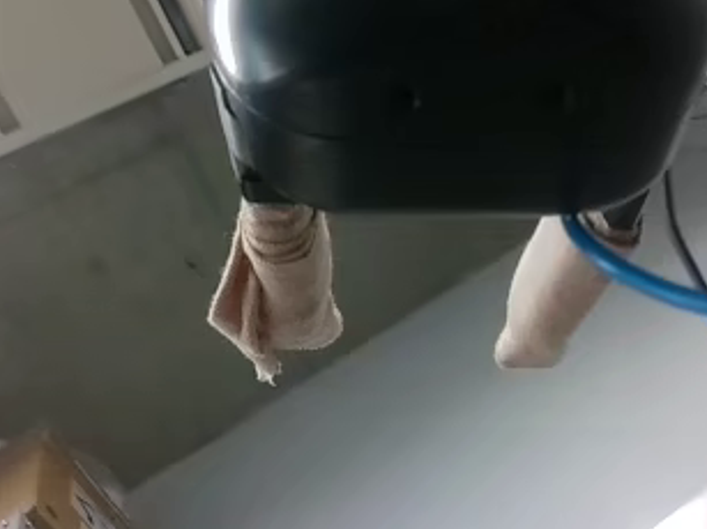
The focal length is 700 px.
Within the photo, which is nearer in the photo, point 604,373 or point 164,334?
point 604,373

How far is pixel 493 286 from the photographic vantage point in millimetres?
2369

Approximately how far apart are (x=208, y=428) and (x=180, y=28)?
1.234 metres

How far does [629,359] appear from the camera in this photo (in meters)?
1.552

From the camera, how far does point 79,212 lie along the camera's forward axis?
6.855ft

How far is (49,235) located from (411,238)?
114.8cm

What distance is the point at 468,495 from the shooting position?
1378mm

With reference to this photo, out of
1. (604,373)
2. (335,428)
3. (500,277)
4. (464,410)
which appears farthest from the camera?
(500,277)

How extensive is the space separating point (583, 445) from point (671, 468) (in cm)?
19.3

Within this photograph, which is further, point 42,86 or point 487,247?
point 487,247

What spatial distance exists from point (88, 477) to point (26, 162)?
0.942m

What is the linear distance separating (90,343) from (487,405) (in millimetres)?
1193

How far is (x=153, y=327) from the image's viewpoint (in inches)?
85.56

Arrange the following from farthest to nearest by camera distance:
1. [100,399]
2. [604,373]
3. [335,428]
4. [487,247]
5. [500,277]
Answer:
[487,247]
[500,277]
[100,399]
[335,428]
[604,373]

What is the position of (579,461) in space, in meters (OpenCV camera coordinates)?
(0.433, 0.378, 1.317)

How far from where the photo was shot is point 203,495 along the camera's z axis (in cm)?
189.7

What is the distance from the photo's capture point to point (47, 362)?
2.076 m

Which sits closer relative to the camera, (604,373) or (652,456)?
(652,456)

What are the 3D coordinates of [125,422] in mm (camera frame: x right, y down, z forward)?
(-691, 480, 2152)

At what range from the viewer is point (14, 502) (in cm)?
116.0

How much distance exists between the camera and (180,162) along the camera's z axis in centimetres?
218.4

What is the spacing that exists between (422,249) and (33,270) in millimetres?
1239

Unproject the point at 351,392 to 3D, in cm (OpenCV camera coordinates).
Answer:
(-0.7, 38.6, 210.0)
